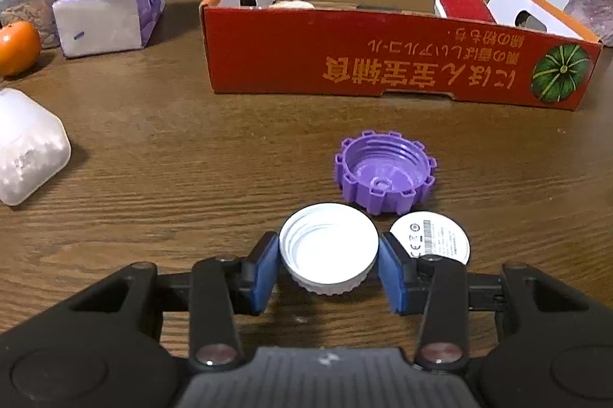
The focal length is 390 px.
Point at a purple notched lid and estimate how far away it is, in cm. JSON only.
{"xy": [385, 173], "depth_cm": 21.7}
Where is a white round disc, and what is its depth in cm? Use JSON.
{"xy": [431, 237], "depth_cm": 17.9}
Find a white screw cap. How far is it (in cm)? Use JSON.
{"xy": [328, 248], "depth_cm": 15.4}
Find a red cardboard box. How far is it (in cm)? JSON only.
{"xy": [384, 61], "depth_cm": 27.6}
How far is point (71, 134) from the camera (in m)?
0.24
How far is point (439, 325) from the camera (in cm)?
7.0
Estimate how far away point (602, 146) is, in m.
0.27
